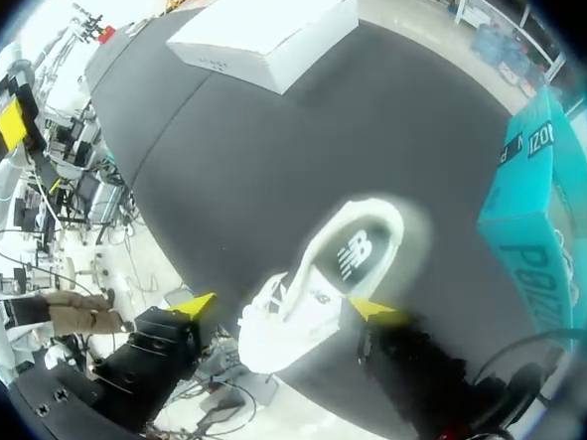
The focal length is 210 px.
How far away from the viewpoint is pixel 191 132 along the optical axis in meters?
0.370

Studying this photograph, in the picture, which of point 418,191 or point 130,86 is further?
point 130,86

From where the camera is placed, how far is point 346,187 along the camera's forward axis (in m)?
0.290

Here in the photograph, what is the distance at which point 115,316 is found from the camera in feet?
4.251

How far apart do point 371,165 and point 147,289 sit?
1724 millimetres

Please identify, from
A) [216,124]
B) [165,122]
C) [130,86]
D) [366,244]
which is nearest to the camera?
[366,244]

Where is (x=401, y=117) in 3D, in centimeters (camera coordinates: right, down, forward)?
(17.7, -16.5, 27.8)

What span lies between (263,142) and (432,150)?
0.904ft

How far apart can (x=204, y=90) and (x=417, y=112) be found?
43.7 centimetres

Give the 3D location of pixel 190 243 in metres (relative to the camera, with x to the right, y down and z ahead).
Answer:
(-0.184, 0.043, 0.342)

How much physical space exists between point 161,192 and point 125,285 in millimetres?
1715

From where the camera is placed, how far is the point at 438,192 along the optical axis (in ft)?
0.843

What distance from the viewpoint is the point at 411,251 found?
260 millimetres

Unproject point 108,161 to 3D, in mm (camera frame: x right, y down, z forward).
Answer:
(-1778, -577, 1381)

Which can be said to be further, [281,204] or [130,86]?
[130,86]

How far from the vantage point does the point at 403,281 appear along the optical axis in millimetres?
259

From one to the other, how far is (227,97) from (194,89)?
0.124 metres

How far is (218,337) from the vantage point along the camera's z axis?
926 mm

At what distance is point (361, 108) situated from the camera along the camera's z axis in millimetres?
294

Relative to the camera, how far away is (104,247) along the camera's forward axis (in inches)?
59.26

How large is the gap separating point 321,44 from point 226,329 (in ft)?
1.789

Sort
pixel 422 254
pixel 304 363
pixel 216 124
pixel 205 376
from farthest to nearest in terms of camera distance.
pixel 205 376
pixel 216 124
pixel 304 363
pixel 422 254

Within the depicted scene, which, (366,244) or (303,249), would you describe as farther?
(303,249)
